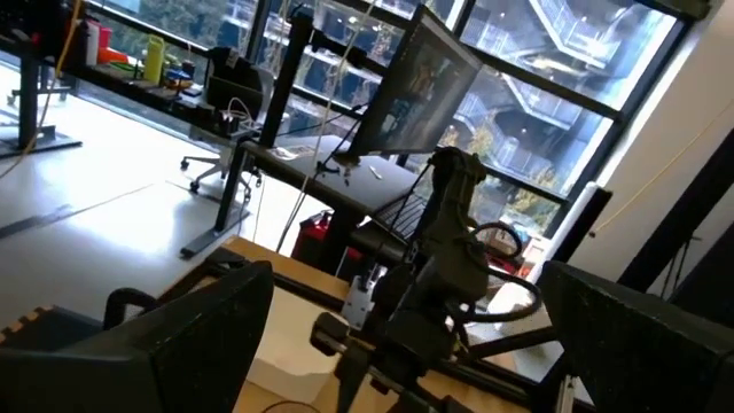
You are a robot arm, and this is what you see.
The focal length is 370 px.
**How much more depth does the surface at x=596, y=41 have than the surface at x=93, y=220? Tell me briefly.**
The extra depth of the surface at x=596, y=41 over the surface at x=93, y=220 is 0.9m.

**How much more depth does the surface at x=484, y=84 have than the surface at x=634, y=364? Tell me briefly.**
The extra depth of the surface at x=484, y=84 over the surface at x=634, y=364 is 3.2m.

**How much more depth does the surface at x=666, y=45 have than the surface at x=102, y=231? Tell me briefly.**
The extra depth of the surface at x=666, y=45 over the surface at x=102, y=231 is 0.8m.

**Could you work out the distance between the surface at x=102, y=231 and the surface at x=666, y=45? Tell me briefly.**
The surface at x=666, y=45 lies at a distance from the surface at x=102, y=231 of about 4.2m.

